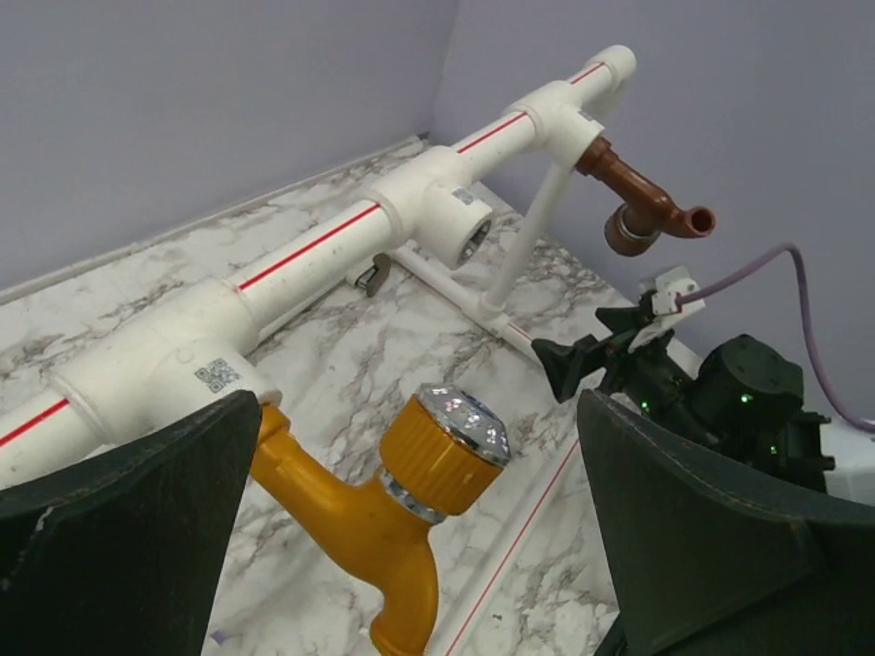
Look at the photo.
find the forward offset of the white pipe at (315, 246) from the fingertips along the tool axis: About 9.5 centimeters, forward only.
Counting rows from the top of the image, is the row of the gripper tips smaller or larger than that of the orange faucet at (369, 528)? The row number is smaller for the gripper tips.
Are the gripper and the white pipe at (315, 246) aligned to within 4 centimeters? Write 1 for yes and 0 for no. 0
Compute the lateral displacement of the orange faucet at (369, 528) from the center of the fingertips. 1.7 centimeters to the left to line up with the orange faucet at (369, 528).
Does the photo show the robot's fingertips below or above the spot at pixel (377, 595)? In the photo, the robot's fingertips are above the spot at pixel (377, 595).
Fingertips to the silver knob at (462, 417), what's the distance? 2.2 centimeters.
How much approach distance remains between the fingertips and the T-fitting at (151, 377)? About 2.0 centimeters, forward only.
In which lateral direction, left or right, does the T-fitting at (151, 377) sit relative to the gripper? From what I can see, left.
